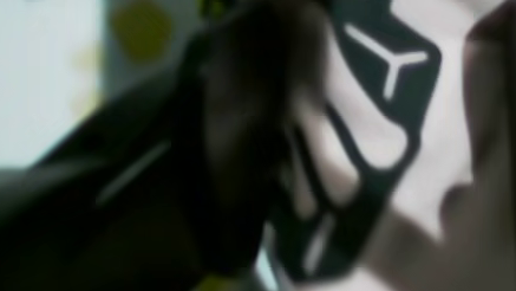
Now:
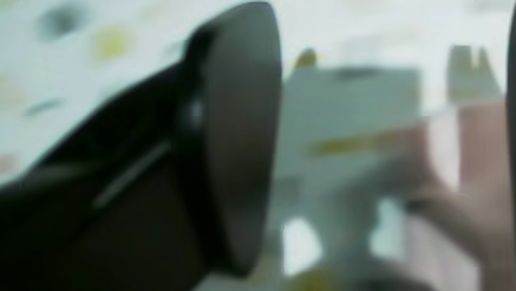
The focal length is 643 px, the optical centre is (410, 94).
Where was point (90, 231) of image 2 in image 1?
on the gripper
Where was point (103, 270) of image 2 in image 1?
on the gripper
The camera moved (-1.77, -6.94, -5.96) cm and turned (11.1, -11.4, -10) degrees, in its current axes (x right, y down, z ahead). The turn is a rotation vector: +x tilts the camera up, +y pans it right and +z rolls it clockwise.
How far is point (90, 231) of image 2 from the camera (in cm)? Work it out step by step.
Match in image 1: it moves with the camera, so can't triangulate
Depth: about 6.8 cm
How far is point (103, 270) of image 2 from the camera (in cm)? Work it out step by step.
Match in image 1: it moves with the camera, so can't triangulate
Depth: about 7.1 cm
